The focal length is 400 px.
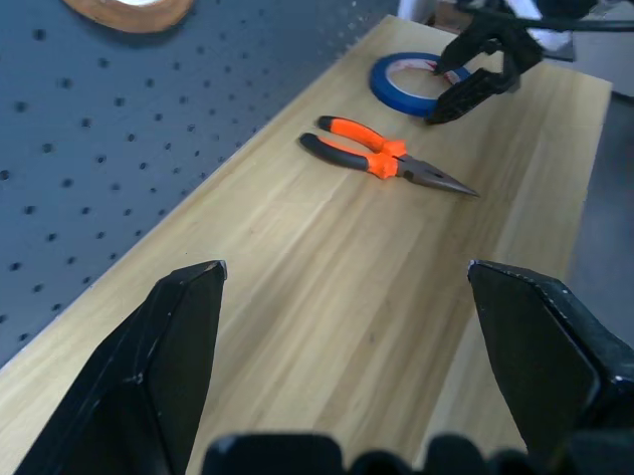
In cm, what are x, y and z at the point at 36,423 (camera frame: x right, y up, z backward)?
(-16.0, -10.6, -22.2)

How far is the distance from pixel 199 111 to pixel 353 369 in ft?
0.68

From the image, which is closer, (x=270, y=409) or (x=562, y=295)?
(x=562, y=295)

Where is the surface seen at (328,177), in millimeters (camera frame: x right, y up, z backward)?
(9, 52, -343)

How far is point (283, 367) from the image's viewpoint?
0.25 metres

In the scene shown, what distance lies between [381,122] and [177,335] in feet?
1.18

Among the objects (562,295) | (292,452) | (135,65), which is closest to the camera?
(292,452)

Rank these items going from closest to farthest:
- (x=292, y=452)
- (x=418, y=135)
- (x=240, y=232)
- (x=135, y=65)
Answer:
1. (x=292, y=452)
2. (x=135, y=65)
3. (x=240, y=232)
4. (x=418, y=135)

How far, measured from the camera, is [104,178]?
239mm

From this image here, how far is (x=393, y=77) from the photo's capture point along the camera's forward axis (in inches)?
17.33

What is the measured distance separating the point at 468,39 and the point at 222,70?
215mm

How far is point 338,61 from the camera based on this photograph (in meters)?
0.45

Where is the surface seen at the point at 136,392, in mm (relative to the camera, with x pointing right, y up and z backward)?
(-28, -24, -61)

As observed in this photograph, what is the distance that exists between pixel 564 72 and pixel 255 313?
0.47 metres

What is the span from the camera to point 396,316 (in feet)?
0.89

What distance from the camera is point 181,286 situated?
0.259 ft

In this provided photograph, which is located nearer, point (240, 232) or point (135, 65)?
point (135, 65)

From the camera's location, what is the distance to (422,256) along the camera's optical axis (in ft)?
0.99

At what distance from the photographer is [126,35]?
20.8 centimetres

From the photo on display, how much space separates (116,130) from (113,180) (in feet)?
0.11

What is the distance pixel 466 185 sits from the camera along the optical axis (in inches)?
13.71

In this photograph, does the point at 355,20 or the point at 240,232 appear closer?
the point at 240,232

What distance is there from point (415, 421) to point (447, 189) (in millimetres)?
191
